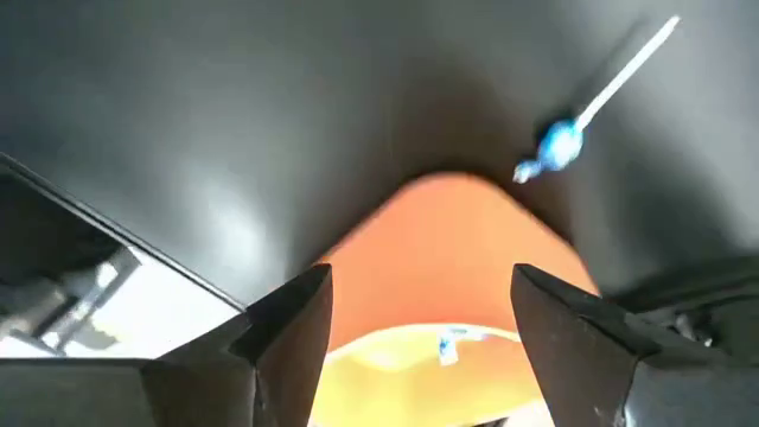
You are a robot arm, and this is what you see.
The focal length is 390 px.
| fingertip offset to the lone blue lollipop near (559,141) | right by 0.084 m, up by 0.020 m, forward by 0.116 m |
